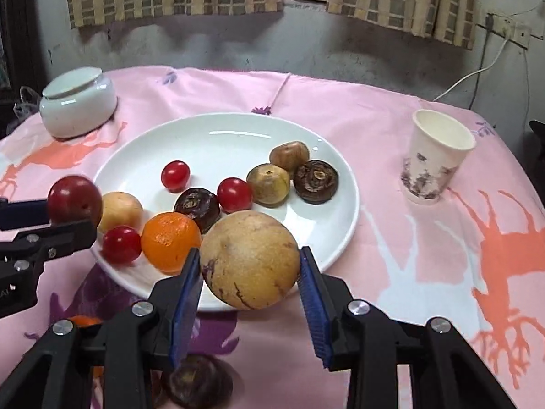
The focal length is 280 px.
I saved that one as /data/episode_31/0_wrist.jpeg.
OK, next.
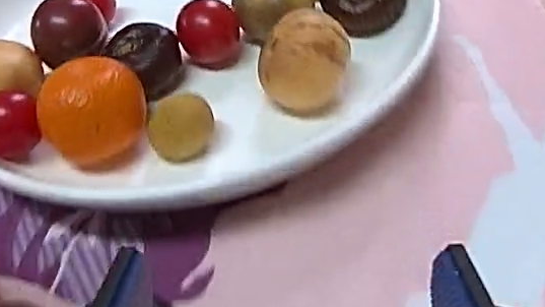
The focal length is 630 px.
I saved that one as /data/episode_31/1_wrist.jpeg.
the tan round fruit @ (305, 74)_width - 3.8 centimetres.
